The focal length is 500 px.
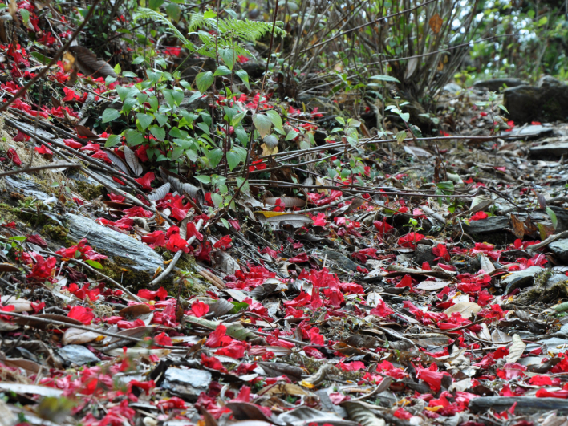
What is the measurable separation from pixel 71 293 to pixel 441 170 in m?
4.12

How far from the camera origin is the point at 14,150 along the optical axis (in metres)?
2.54

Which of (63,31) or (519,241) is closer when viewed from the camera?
(519,241)

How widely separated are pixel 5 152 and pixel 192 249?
1.07 m

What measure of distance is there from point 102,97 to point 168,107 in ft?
2.51

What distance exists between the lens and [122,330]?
5.77 ft

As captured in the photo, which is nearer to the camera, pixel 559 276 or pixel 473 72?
pixel 559 276

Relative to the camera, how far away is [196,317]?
1.99 metres

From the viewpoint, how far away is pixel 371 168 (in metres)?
4.90

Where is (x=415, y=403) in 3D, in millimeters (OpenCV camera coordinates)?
(457, 659, 1738)

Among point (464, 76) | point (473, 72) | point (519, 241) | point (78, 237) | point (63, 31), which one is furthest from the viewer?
point (473, 72)

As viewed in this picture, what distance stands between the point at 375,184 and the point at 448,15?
240cm

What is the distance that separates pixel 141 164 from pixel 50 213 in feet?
2.97

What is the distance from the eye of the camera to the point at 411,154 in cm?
523

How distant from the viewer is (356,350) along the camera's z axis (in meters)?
2.08

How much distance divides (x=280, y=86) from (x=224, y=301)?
10.4ft

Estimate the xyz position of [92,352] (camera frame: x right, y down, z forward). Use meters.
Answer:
(-0.64, 0.47, 1.65)

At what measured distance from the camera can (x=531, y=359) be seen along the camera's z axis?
6.85 feet

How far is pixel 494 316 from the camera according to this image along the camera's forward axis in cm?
255

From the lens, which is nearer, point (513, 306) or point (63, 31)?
point (513, 306)

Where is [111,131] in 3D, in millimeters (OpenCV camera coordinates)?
(-1163, -550, 3317)

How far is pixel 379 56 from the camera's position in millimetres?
5649

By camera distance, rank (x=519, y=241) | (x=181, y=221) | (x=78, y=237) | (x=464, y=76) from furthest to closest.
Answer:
(x=464, y=76) > (x=519, y=241) > (x=181, y=221) > (x=78, y=237)
